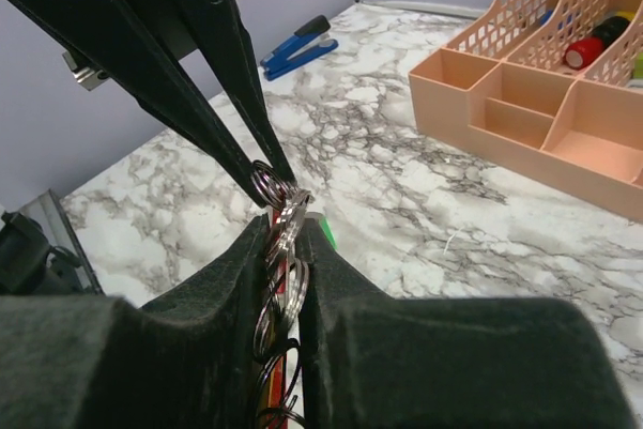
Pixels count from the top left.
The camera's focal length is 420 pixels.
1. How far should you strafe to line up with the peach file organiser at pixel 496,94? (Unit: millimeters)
Right by 230 mm
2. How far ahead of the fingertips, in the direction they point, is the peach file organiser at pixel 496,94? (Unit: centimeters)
Roughly 28.5 cm
